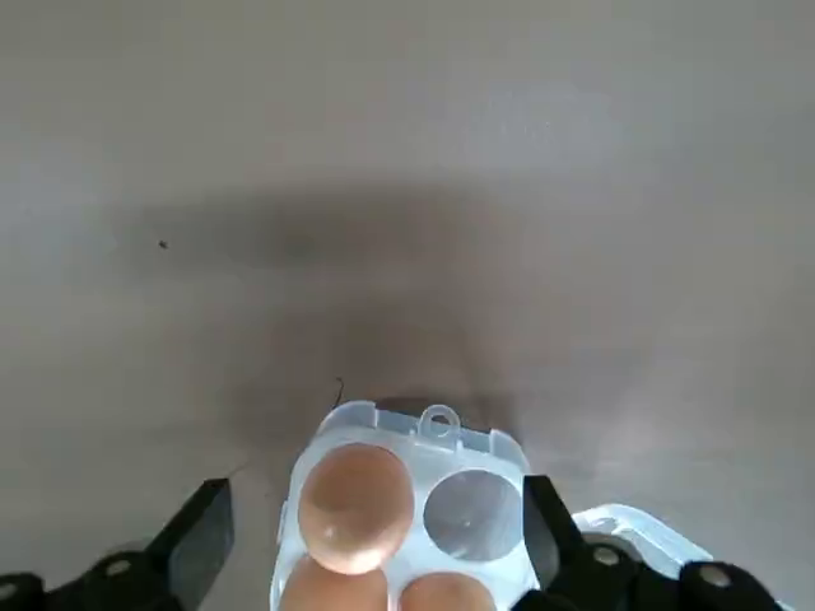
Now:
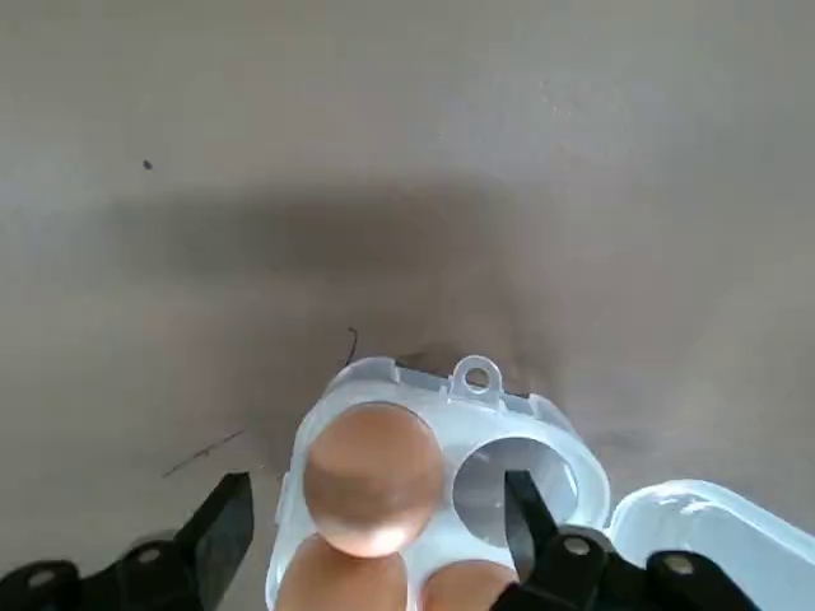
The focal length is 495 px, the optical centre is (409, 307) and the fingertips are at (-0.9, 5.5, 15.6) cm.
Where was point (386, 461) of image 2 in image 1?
[365, 494]
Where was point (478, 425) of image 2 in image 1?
[441, 462]
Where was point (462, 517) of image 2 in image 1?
[433, 537]
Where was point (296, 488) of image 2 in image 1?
[292, 515]
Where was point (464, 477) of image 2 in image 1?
[432, 505]
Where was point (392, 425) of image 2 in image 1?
[371, 464]
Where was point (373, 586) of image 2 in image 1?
[358, 597]
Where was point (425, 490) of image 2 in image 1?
[399, 517]
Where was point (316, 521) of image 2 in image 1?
[308, 545]
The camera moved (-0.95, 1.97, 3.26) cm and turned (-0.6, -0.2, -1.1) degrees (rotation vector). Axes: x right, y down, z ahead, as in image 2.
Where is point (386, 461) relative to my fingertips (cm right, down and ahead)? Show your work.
In image 1: (365, 494)
Lens distortion: small
Without the rotation = (365, 494) rotated by (0.6, 0.2, 1.1) degrees = (363, 487)
Parallax in y = 487 - 461 = 26 px
Pixels from centre = 487 - 307 = 180 px
Depth = (focal length · move down - pixels from centre · move ahead) / parallax = (495 · 1.97 - 180 · 3.26) / 26 = (975.15 - 586.8) / 26 = 388.35 / 26 = 14.9 cm
Right of the camera = (x - centre x) · depth / focal length = (386 - 409) · 14.9 / 495 = -0.7 cm
Down from the camera = (y - centre y) · depth / focal length = (461 - 307) · 14.9 / 495 = 4.6 cm
From the fingertips = (right, down, depth) - fingertips = (-0.7, 4.6, 14.9) - (-0.9, 5.5, 15.6) = (0.2, -0.9, -0.7) cm
Would closing now pinch that exact spot? yes
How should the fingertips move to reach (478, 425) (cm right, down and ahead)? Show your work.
In image 1: (441, 462)
Lens distortion: small
Without the rotation = (441, 462) rotated by (0.6, 0.2, 1.1) degrees = (440, 457)
Parallax in x = 440 - 478 = -38 px
Pixels from centre = 440 - 409 = 31 px
Depth = (focal length · move right - pixels from centre · move ahead) / parallax = (495 · (-0.95) - 31 · 3.26) / (-38) = (-470.25 - 101.06) / (-38) = -571.31 / (-38) = 15.0 cm
Right of the camera = (x - centre x) · depth / focal length = (478 - 409) · 15.0 / 495 = 2.1 cm
Down from the camera = (y - centre y) · depth / focal length = (425 - 307) · 15.0 / 495 = 3.6 cm
From the fingertips = (right, down, depth) - fingertips = (2.1, 3.6, 15.0) - (-0.9, 5.5, 15.6) = (3.0, -1.9, -0.6) cm
Would closing now pinch that exact spot? no
